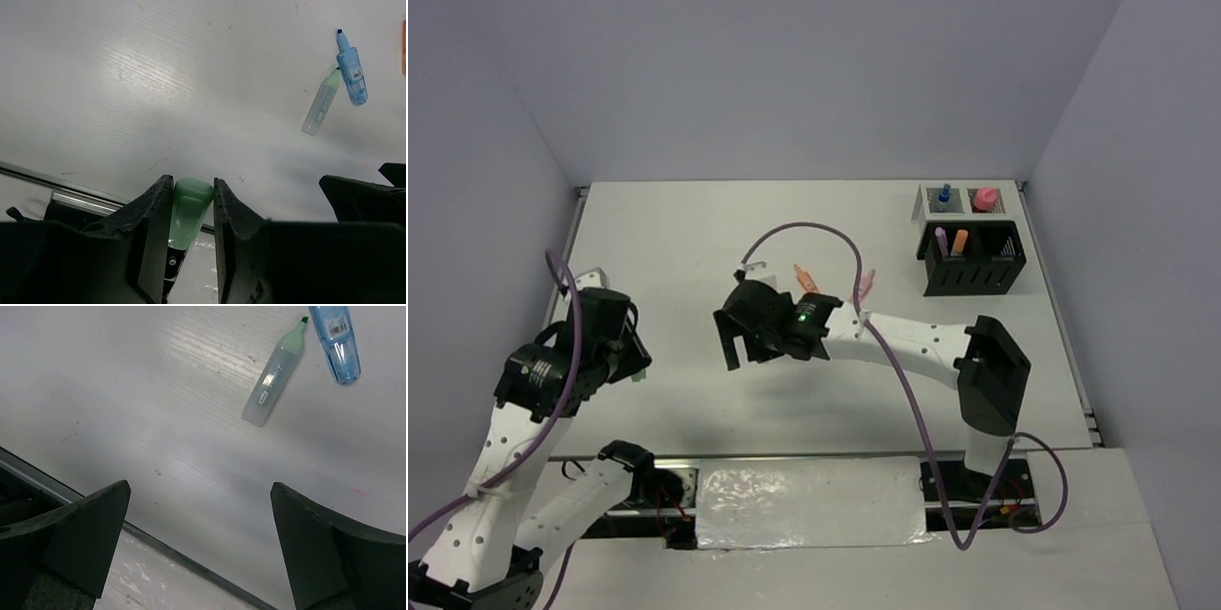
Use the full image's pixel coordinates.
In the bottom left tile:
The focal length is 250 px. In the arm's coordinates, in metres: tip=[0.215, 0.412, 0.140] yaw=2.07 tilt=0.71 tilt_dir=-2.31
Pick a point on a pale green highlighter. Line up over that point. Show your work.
Pale green highlighter: pixel (274, 374)
Where the gripper would land: (234, 451)
Error right in the image: about 0.037 m
Error up in the image: about 0.076 m
Image right, in the arm's axes = (cos(yaw), sin(yaw)) = (cos(2.07), sin(2.07)) = (-0.479, 0.878)
Image up, in the arm's axes = (-sin(yaw), cos(yaw)) = (-0.878, -0.479)
Move = error right * image right + error up * image up = 0.037 * (-0.479, 0.878) + 0.076 * (-0.878, -0.479) = (-0.084, -0.004) m
Target = tip + move = (0.215, 0.412) + (-0.084, -0.004) = (0.131, 0.408) m
Distance to move = sqrt((-0.084)^2 + (-0.004)^2) = 0.084 m
Already lined up (within 0.02 m)? 0.084 >= 0.02, so no
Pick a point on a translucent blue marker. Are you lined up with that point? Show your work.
Translucent blue marker: pixel (337, 337)
Where the gripper would land: (234, 451)
Error right in the image: about 0.087 m
Error up in the image: about 0.105 m
Image right, in the arm's axes = (cos(yaw), sin(yaw)) = (cos(2.07), sin(2.07)) = (-0.479, 0.878)
Image up, in the arm's axes = (-sin(yaw), cos(yaw)) = (-0.878, -0.479)
Move = error right * image right + error up * image up = 0.087 * (-0.479, 0.878) + 0.105 * (-0.878, -0.479) = (-0.134, 0.026) m
Target = tip + move = (0.215, 0.412) + (-0.134, 0.026) = (0.081, 0.438) m
Distance to move = sqrt((-0.134)^2 + 0.026^2) = 0.136 m
Lined up (within 0.02 m)? 0.136 >= 0.02, so no
